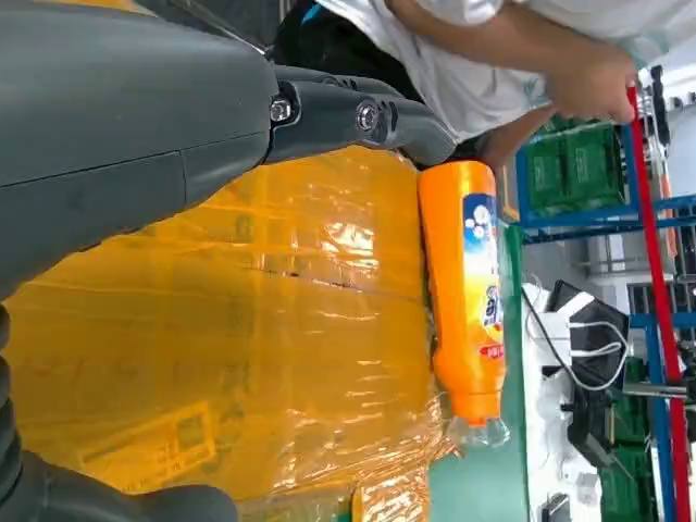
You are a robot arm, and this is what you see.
measured depth of the bottle at (465, 294) (cm): 48.6
depth at point (582, 129) (cm): 213.9
point (487, 191) camera distance (cm): 49.3
camera depth of point (463, 446) (cm): 56.2
depth to point (459, 282) (cm): 48.7
point (64, 271) distance from lens (cm): 21.6
point (475, 345) z distance from camera (cm): 48.7
3D distance between the bottle at (465, 294) and point (582, 129) (cm): 200.0
